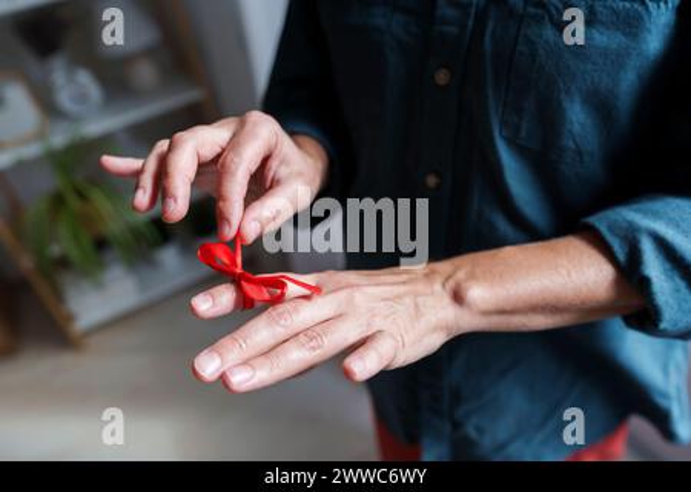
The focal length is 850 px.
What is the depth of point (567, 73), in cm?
51.9
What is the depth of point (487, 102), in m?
0.548
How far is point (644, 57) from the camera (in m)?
0.503
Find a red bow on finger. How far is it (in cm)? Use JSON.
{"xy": [244, 279], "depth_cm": 49.0}
